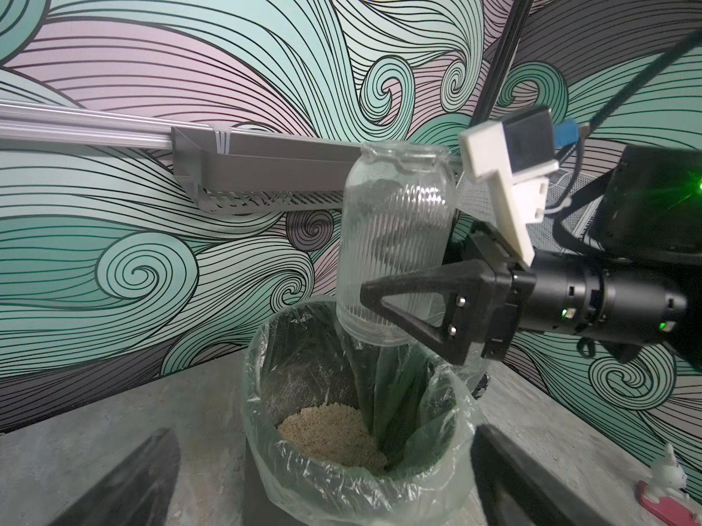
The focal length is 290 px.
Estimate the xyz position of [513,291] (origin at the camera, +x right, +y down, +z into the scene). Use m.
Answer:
(0.101, 0.017, 0.196)

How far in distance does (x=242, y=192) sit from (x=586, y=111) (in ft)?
2.369

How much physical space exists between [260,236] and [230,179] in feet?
0.817

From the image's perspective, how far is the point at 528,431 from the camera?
1.958 feet

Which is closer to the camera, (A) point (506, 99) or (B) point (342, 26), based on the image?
(B) point (342, 26)

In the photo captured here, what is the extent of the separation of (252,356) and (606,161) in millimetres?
759

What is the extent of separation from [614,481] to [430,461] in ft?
1.842

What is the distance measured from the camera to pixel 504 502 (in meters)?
0.082

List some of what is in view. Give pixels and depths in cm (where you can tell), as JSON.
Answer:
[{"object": "clear ribbed glass jar", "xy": [397, 227]}, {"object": "black bin", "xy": [363, 492], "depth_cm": 19.3}, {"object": "oatmeal", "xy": [328, 433], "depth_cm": 41.0}]

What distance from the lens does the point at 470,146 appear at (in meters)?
0.198

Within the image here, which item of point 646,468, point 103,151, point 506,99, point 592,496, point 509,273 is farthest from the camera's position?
point 506,99

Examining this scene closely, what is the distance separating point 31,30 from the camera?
0.259 meters

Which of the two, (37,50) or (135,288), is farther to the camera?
(135,288)

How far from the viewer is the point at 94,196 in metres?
0.345

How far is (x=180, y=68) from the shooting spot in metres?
0.348

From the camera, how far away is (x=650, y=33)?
581 mm

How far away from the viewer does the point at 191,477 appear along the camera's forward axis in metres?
0.376

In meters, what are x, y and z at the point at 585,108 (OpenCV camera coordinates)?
(0.475, -0.295, 0.656)
